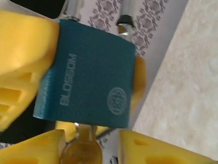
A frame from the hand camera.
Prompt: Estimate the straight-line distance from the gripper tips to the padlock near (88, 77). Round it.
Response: approx. 0.03 meters

